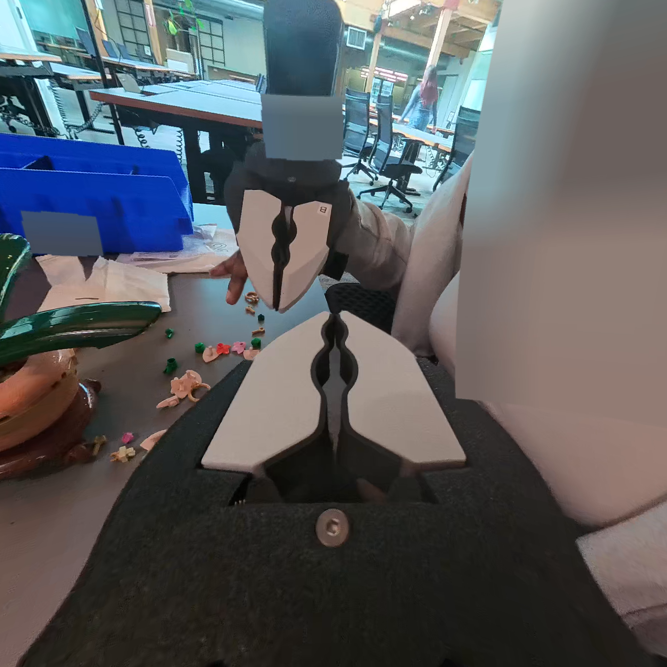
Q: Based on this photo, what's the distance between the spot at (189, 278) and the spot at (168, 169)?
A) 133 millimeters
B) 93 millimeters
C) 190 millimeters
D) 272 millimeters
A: D) 272 millimeters
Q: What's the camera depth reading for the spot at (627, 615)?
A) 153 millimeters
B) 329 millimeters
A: A) 153 millimeters
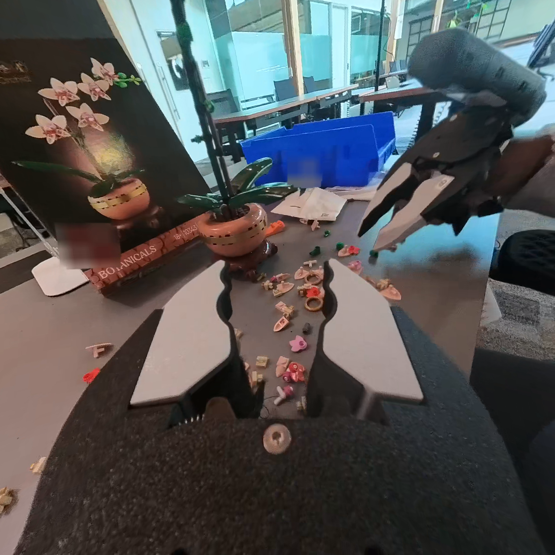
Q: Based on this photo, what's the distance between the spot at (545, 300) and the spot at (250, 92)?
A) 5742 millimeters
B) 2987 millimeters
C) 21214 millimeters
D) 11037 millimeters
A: A) 5742 millimeters
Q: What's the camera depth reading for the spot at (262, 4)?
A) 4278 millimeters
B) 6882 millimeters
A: A) 4278 millimeters
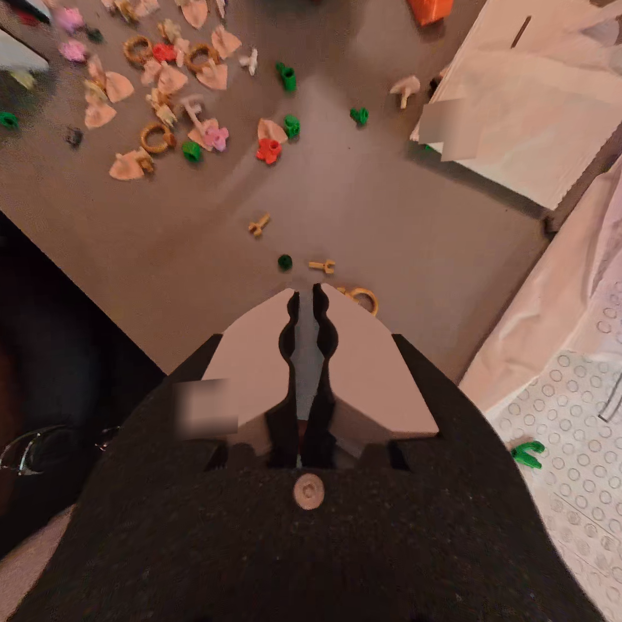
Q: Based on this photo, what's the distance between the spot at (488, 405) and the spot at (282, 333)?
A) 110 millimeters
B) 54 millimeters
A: A) 110 millimeters
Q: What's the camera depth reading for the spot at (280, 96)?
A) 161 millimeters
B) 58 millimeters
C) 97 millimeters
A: A) 161 millimeters
